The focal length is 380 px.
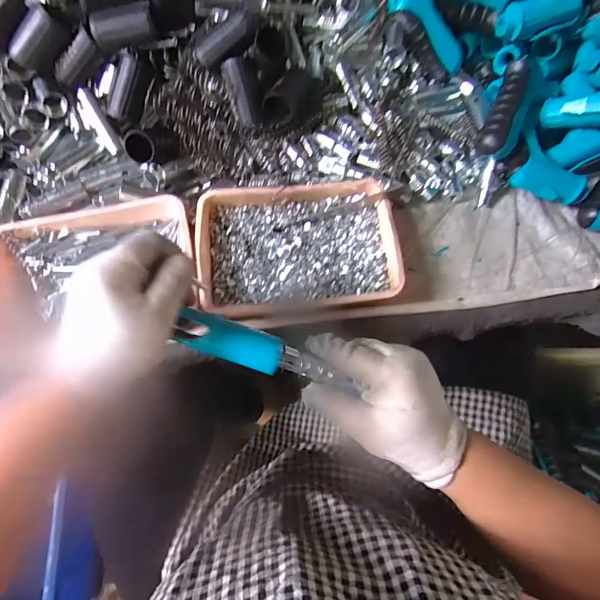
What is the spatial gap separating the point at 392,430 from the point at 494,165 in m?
0.342

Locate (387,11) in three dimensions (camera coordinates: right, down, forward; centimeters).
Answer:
(9.8, -32.4, 42.6)

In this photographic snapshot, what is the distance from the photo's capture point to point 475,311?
1.336 feet

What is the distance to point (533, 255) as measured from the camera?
1.415ft

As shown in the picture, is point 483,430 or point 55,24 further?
point 483,430

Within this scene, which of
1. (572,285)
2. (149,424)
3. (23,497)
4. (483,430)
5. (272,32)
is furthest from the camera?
(149,424)

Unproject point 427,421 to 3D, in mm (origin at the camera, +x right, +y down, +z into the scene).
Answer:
(91, 87, 271)

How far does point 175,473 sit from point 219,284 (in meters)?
0.423

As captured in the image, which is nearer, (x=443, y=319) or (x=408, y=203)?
(x=443, y=319)

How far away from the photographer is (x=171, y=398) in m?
0.666

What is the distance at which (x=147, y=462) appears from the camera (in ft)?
2.059

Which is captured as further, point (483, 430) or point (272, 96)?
point (483, 430)

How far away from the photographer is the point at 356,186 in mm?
414

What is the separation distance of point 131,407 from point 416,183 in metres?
0.549

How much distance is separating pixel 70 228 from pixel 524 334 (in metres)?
0.580

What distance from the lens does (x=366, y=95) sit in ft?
1.452

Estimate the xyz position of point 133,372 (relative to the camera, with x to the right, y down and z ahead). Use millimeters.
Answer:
(-108, 47, 246)

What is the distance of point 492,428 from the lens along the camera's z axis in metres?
0.476

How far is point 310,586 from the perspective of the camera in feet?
0.708

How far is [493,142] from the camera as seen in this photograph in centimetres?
41.4

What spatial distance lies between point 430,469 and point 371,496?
0.190 metres

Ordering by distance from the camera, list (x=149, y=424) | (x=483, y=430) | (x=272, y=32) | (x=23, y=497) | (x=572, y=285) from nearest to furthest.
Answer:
1. (x=23, y=497)
2. (x=272, y=32)
3. (x=572, y=285)
4. (x=483, y=430)
5. (x=149, y=424)

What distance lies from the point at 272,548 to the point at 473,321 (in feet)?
0.972
